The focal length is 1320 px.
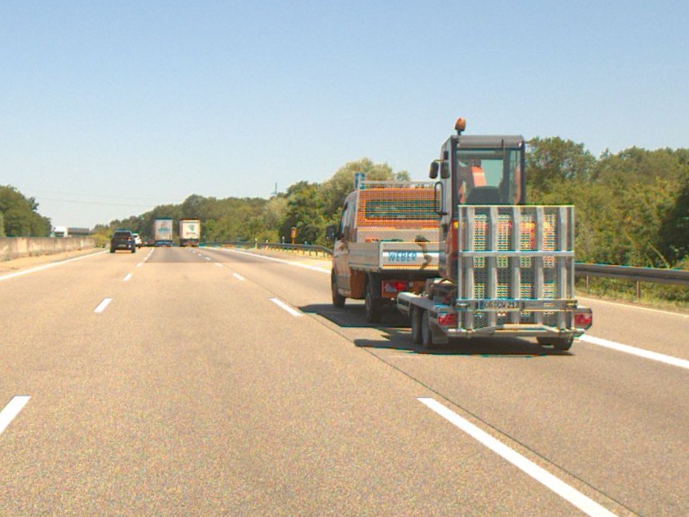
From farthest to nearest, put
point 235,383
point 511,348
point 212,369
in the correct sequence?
1. point 511,348
2. point 212,369
3. point 235,383

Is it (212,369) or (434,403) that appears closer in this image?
(434,403)

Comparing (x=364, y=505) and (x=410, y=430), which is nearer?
(x=364, y=505)

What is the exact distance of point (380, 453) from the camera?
9350 mm

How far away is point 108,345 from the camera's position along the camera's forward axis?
1725 cm

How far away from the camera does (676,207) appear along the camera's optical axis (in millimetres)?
40215

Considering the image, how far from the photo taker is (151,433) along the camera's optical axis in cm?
981

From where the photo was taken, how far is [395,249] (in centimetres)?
2016

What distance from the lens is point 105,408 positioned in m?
11.1

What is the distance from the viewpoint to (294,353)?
16.4m

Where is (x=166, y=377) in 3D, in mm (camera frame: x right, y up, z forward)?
(-1864, -1193, 13741)

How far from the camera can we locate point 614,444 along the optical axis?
9873mm

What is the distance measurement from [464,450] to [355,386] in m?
3.73

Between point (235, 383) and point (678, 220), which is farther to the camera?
point (678, 220)

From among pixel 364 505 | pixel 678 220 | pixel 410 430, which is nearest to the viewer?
pixel 364 505

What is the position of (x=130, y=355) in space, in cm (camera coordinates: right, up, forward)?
(-262, -114, 1600)

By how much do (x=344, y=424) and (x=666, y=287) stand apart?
25.2 metres

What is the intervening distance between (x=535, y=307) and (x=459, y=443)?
262 inches

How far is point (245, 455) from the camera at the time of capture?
895 cm

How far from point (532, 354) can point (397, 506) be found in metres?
9.81

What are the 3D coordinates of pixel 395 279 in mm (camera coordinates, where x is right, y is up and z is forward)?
(800, -313, 21296)

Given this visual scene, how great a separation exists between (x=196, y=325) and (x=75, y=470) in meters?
12.7

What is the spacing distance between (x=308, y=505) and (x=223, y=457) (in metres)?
1.59
